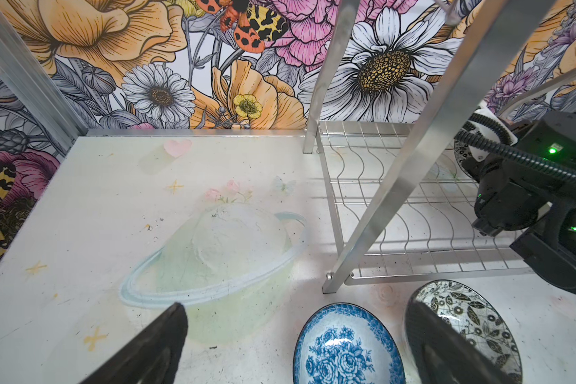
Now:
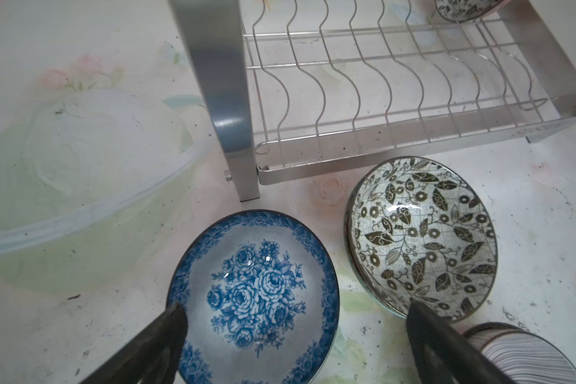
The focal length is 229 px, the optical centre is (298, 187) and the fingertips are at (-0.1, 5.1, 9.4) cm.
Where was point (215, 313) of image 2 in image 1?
[310, 378]
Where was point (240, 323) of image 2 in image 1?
out of view
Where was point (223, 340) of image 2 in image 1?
out of view
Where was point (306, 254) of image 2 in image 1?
[376, 342]
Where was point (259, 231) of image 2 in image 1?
[343, 319]
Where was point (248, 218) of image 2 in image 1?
[340, 307]
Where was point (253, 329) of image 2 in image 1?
out of view
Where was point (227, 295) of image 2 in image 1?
[316, 366]
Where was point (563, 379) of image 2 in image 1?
out of view
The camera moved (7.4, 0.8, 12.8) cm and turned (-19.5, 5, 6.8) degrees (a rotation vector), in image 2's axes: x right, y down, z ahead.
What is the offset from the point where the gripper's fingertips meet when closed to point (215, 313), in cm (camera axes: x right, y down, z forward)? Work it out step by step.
Same point in image 1: (310, 378)
Lens distortion: small
Corrected for the turn = (310, 378) rotated by (19.5, -5, -6.8) degrees = (304, 270)
Shift in x = 304 - 215 = 89 px
Pixels from centre = 304 - 298 = 6 px
Depth = (focal length * move right - pixels from centre * move ahead) / shift = (229 * 7.4 - 6 * 12.8) / 89 = (1694.6 - 76.8) / 89 = 1617.8 / 89 = 18.2 cm
Right of the camera ≈ -6.6 cm
Down from the camera ≈ 9.4 cm
Offset = (right, down, depth) - fingertips = (-6.6, 9.4, 18.2) - (-0.1, 5.1, 9.4) = (-6.5, 4.3, 8.8) cm
If I closed now, would that point be between the fingertips? no
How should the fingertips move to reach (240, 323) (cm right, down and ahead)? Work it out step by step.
Same point in image 1: out of view, so can't triangulate
Estimated depth ≈ 19.1 cm
Right of the camera ≈ -4.9 cm
Down from the camera ≈ 10.6 cm
Offset = (right, down, depth) - fingertips = (-4.9, 10.6, 19.1) - (-0.1, 5.1, 9.4) = (-4.8, 5.5, 9.7) cm
If I closed now, would that point be between the fingertips? no
